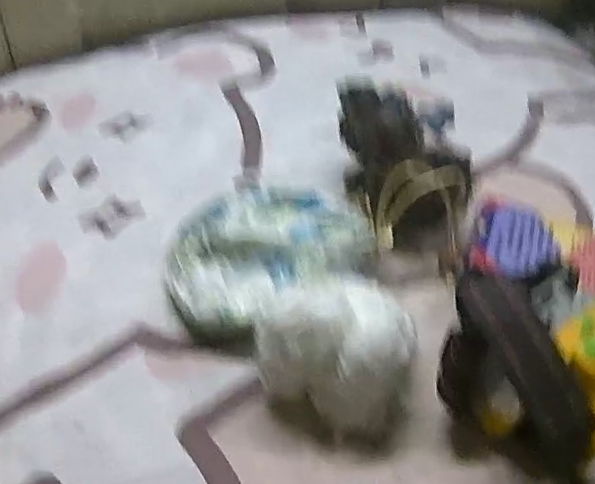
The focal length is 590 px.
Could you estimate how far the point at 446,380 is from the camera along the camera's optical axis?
0.218m

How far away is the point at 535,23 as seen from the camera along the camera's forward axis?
1.840 ft

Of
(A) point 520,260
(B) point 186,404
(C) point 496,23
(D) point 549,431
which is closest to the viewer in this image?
(D) point 549,431

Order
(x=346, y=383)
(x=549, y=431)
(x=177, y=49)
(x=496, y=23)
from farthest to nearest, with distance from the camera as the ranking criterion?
(x=496, y=23)
(x=177, y=49)
(x=346, y=383)
(x=549, y=431)

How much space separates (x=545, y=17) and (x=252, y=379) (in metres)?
0.536

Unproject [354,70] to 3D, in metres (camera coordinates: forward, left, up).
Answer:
(0.459, -0.043, 0.140)

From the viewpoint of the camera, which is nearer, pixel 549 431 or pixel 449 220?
pixel 549 431

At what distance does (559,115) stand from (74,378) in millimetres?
394

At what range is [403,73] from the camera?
1.517 feet

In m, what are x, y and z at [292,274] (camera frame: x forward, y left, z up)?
(0.259, 0.002, -0.014)

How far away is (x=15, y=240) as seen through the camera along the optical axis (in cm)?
32.6

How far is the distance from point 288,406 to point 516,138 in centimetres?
26.9

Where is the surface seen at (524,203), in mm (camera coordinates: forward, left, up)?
(347, -139, 29)

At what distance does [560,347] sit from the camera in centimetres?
19.8

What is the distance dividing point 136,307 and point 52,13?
0.347 meters

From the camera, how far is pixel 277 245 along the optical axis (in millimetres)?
265

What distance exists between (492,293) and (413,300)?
0.222ft

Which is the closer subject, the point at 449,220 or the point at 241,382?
the point at 241,382

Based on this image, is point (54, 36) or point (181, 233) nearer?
point (181, 233)

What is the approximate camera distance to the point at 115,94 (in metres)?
0.437

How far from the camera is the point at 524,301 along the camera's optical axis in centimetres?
21.2

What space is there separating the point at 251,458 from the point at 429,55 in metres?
0.387

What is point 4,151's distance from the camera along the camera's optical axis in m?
0.397
